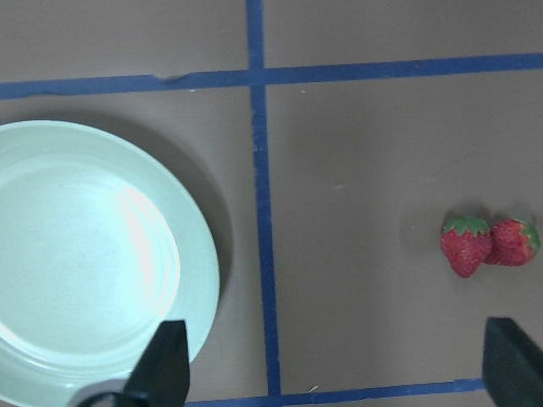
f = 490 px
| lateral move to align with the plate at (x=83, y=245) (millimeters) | left: 157 |
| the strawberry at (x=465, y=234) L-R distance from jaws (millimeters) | right: 91 |
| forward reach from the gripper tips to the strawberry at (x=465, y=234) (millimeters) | 160 |
